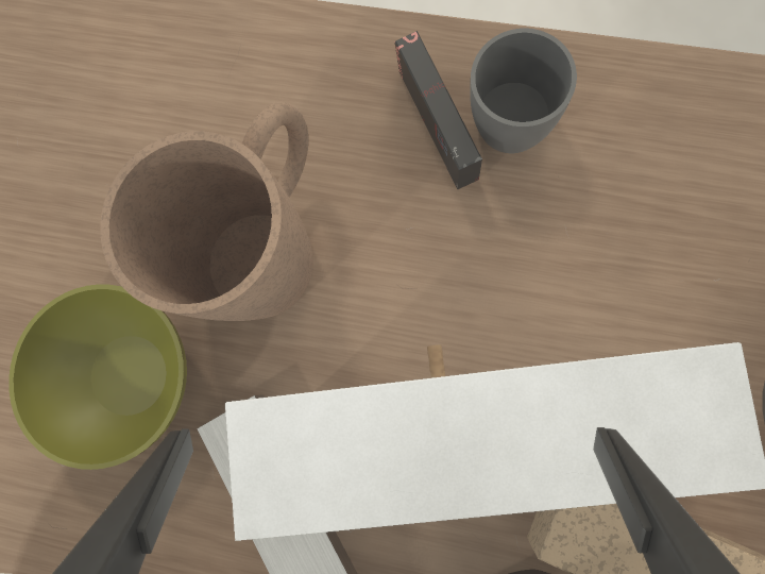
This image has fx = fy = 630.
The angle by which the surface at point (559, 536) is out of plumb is 90°.
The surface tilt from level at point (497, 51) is 88°.
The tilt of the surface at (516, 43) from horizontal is 89°.
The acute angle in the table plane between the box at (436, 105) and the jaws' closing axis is 66°.
